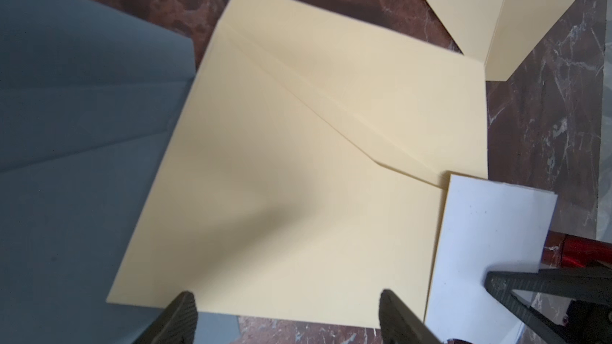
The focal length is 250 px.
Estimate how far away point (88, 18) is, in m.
0.084
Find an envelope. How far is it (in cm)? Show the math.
Position in the image: (291, 217)
Opposite edges: (265, 316), (380, 28)
Apparent size = sqrt((380 - 265)^2 + (316 - 28)^2) = 310 px
Real size: about 16.3 cm
Distance = focal length * real size / apparent size = 250 * 16.3 / 310 = 13.1 cm
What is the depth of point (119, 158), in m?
0.089
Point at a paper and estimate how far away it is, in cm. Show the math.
Position in the image: (497, 217)
Opposite edges: (465, 340), (505, 183)
Apparent size = sqrt((505 - 465)^2 + (340 - 183)^2) = 162 px
Real size: about 12.3 cm
Distance = focal length * real size / apparent size = 250 * 12.3 / 162 = 19.0 cm
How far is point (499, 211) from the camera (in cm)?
18.5
